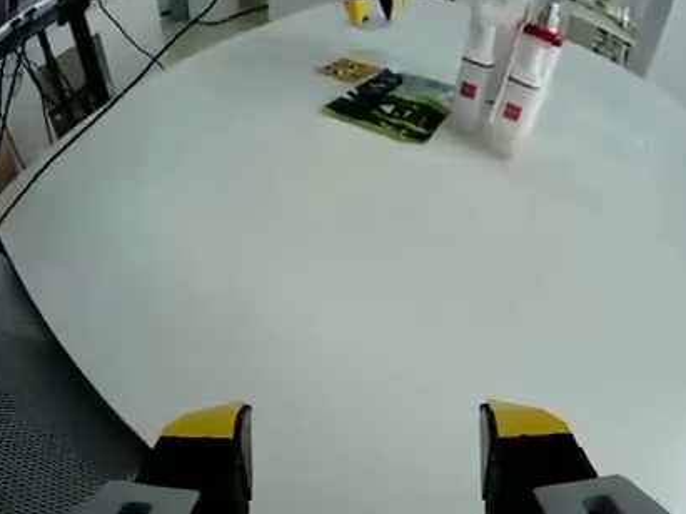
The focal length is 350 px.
viewer distance to point <194, 4> = 264 centimetres
point <282, 362>-to-point <593, 35> depth gap = 269 centimetres
depth gap point <343, 14> vs point <276, 302> = 40 centimetres
proximity winner point <424, 27> vs point <406, 471> = point <406, 471>
Euclidean distance point <406, 471> to point <343, 14> = 77 centimetres
